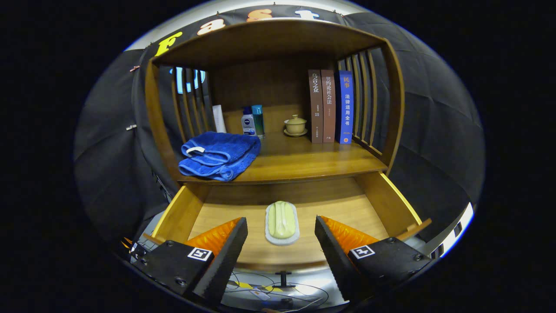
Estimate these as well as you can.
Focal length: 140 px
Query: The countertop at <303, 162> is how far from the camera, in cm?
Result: 33.7 cm
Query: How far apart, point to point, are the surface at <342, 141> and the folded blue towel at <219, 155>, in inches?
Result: 14.1 in
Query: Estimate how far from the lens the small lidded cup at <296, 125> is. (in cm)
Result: 47.2 cm
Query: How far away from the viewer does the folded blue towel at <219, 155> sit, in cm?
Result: 30.6 cm
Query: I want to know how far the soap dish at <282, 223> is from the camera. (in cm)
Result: 27.1 cm
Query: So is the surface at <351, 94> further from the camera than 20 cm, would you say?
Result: yep
